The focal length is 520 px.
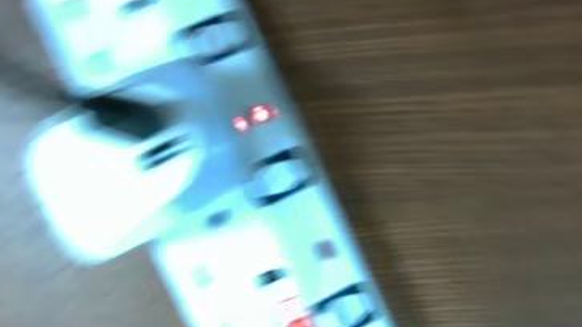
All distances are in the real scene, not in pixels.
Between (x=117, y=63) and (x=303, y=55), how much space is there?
7.0cm

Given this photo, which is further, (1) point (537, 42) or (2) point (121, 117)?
(1) point (537, 42)

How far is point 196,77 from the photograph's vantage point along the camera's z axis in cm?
16.0

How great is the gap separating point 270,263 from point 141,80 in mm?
76

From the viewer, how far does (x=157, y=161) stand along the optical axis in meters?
0.154

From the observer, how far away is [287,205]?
0.610ft

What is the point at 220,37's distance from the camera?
189 millimetres

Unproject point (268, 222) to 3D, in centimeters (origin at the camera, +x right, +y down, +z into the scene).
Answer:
(-0.8, 2.1, 18.5)

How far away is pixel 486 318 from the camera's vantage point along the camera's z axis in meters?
0.198

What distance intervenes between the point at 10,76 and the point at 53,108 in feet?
0.080

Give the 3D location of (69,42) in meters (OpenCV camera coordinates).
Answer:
(-0.082, -0.045, 0.195)

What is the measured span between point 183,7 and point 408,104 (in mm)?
90

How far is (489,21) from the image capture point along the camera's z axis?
0.646 ft

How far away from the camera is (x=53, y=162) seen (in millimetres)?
163

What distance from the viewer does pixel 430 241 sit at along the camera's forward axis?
0.658 ft

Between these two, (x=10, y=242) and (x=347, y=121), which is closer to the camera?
(x=347, y=121)

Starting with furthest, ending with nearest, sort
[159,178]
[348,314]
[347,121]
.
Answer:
[347,121] > [348,314] > [159,178]

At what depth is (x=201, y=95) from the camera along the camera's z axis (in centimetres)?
15.6

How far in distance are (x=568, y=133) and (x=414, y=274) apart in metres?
0.078

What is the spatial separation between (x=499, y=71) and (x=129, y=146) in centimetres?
13.6

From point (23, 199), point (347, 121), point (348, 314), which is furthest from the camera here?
point (23, 199)

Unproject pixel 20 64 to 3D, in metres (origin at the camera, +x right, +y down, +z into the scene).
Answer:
(-0.116, -0.042, 0.225)

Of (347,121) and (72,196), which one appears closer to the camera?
(72,196)
